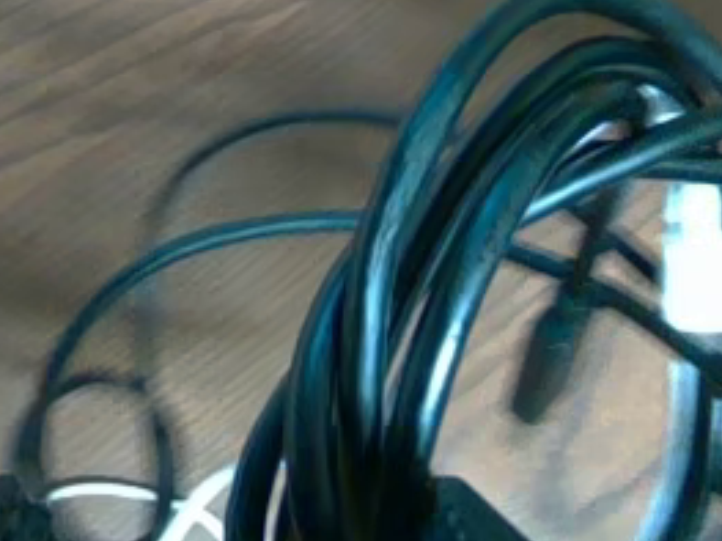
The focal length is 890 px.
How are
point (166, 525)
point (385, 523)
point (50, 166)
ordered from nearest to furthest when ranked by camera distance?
point (385, 523) → point (166, 525) → point (50, 166)

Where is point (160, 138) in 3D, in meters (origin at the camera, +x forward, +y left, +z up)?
(0.358, 0.083, 0.054)

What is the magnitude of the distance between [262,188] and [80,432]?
0.394 ft

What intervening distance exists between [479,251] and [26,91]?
286 millimetres

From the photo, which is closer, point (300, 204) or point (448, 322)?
point (448, 322)

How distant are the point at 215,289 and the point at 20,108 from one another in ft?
0.360

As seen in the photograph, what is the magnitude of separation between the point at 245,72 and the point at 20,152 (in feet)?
0.330

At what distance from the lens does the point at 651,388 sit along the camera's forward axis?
0.384 m

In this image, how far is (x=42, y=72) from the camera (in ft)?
1.156

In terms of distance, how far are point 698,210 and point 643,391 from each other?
0.240 m

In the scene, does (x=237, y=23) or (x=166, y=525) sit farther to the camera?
(x=237, y=23)

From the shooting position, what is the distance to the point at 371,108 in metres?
0.386

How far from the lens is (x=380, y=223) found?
0.379ft

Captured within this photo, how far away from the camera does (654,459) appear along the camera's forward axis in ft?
1.234

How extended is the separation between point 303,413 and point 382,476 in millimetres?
12

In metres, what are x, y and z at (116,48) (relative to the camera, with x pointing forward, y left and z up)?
(0.363, 0.104, 0.094)

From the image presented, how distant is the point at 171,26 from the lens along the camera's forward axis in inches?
14.66

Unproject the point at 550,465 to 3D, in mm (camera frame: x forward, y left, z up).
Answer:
(364, -71, -75)

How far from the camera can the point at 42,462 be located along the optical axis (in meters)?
0.315

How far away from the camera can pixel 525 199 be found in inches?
4.78

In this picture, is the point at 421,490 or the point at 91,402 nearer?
the point at 421,490

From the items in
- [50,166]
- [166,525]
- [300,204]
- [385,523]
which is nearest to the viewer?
[385,523]

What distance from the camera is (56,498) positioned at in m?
0.312
